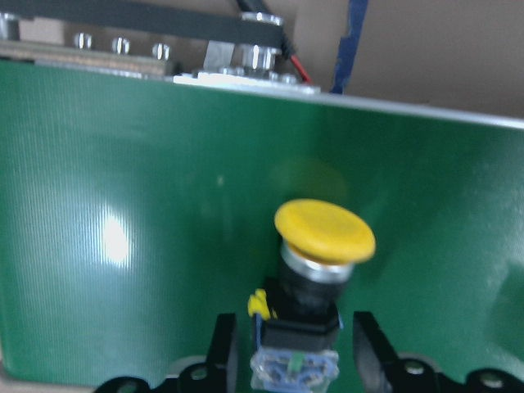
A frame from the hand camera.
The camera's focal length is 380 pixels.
How far across, left or right, is the yellow-capped button at (315, 255) from the jaws, in inches?
right by 0.3 inches

How far does the yellow-capped button at (315, 255) lie from the point of view of this shot, in inches?
5.7 inches

